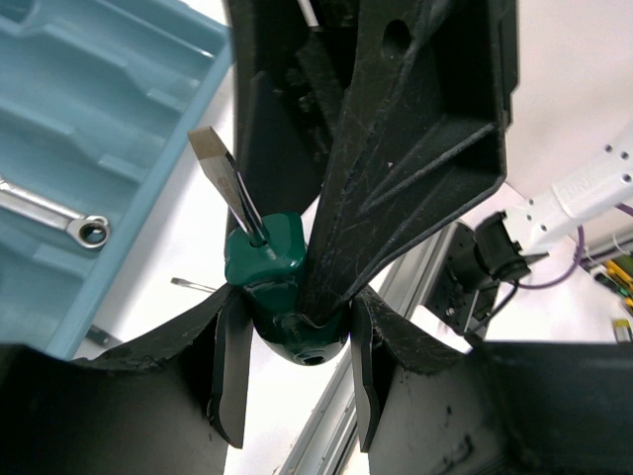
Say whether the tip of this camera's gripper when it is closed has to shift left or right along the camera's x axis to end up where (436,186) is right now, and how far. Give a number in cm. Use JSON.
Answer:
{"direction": "right", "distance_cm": 4.5}

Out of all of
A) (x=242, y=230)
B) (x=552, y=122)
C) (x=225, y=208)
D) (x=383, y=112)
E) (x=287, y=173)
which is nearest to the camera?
(x=383, y=112)

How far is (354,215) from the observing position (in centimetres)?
10.7

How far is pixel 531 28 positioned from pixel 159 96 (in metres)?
0.58

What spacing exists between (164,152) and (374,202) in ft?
1.17

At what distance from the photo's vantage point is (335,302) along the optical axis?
0.12 metres

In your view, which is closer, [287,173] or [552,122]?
[287,173]

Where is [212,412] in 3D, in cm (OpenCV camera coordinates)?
(-2.4, 4.0, 9.0)

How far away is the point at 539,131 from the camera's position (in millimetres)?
709

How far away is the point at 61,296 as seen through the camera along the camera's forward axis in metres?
0.37

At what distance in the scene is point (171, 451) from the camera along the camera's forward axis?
7.0 centimetres

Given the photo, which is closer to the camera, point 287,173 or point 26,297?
point 287,173

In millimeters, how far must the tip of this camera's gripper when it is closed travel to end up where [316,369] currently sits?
343

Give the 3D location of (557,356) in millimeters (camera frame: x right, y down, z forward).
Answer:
(21, 10, 33)

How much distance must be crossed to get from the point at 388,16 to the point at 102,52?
0.48 meters

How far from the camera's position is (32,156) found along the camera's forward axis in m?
0.41

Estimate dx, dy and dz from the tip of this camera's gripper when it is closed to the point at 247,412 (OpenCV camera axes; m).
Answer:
(-0.067, 0.165, 0.261)

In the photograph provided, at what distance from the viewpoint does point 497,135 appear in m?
0.11

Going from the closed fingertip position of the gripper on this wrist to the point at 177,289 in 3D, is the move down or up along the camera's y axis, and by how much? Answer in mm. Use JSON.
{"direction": "down", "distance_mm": 38}

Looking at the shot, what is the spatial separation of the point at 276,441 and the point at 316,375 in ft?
0.28

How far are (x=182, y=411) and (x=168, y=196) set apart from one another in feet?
1.49

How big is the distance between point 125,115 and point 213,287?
9.63 inches

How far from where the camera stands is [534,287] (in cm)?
69.0

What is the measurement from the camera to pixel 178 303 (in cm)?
43.2

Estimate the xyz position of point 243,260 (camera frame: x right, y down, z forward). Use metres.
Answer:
(-0.021, 0.006, 0.112)

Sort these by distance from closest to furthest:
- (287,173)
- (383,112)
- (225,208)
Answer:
(383,112)
(287,173)
(225,208)

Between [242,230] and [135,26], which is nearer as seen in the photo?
[242,230]
